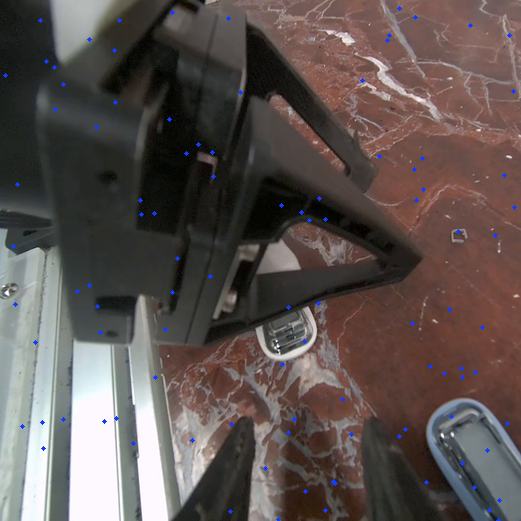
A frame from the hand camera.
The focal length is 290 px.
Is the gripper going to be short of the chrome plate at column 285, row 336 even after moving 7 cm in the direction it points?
No.
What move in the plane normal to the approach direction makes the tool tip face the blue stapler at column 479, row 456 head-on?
Right: 6.3 cm, down: 1.6 cm.
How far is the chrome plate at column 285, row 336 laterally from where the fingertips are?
Left: 0.7 cm.
